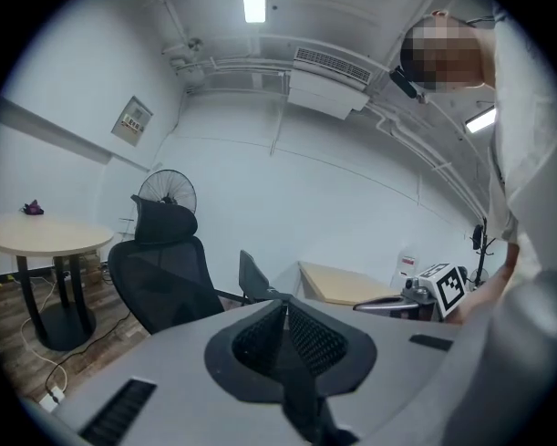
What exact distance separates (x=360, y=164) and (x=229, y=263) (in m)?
2.30

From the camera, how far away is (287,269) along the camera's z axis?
5.522 feet

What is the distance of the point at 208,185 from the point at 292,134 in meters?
1.37

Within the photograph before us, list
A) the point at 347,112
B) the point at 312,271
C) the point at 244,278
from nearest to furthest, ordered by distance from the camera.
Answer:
the point at 244,278 → the point at 312,271 → the point at 347,112

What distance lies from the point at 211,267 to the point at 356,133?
2928 mm

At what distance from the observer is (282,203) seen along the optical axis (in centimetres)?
173.1

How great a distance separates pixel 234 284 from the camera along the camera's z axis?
5.503 feet

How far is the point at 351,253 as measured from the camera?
1.69m

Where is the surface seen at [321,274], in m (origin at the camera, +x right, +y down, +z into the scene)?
(0.415, 0.495, 1.246)

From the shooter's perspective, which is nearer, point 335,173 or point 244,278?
point 244,278

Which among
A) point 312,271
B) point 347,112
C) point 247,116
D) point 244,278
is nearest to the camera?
point 244,278

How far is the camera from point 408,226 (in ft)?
5.57

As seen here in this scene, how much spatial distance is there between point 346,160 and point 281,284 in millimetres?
1947

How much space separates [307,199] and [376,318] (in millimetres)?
1741

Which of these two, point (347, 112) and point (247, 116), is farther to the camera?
point (247, 116)

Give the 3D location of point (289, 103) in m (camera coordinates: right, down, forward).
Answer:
(0.162, -1.906, 1.803)

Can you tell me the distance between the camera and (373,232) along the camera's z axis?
1703mm

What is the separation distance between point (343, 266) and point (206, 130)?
9.178 feet

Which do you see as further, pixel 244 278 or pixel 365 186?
pixel 365 186

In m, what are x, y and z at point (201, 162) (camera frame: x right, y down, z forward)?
(-1.086, -0.862, 1.740)

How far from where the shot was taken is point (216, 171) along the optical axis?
1.74 m

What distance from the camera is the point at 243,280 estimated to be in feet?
3.76

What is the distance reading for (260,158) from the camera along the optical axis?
5.765ft
